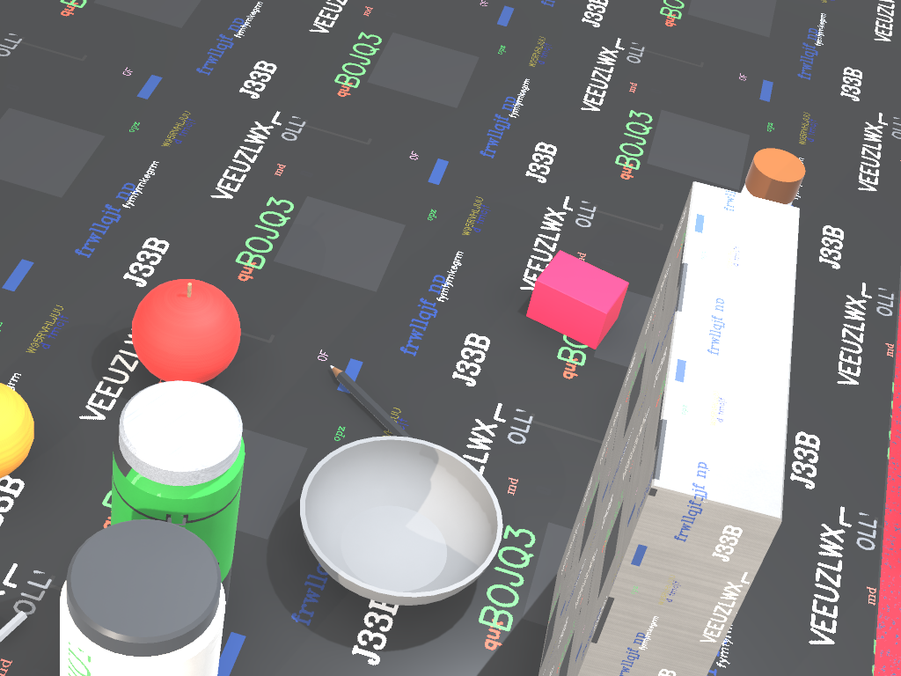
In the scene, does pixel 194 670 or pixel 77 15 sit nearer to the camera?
pixel 194 670

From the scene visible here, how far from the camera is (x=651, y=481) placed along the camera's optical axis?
2.063ft

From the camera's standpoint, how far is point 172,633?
0.752 m

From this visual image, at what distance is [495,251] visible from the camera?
118.0 cm

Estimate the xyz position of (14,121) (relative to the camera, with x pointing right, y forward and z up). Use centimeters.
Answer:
(-32.0, 119.4, 15.9)

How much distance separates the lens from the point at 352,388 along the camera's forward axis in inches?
41.38

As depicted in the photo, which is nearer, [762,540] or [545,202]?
[762,540]

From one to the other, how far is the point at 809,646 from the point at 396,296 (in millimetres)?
366

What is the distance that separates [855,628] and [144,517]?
1.455ft

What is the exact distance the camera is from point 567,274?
112.1cm

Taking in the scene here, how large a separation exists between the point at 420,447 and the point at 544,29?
537 millimetres

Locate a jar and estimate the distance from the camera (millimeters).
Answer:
(142,604), 761 millimeters

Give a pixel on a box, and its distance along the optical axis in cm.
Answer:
(686, 454), 63.9 cm

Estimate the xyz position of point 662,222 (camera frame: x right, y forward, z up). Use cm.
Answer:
(16.2, 123.6, 8.8)

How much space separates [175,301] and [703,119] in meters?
0.533

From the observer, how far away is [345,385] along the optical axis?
1.054 m

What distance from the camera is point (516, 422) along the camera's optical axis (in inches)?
41.84

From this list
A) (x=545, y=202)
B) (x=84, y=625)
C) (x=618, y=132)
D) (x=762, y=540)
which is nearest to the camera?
(x=762, y=540)

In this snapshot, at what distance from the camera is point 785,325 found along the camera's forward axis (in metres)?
0.704
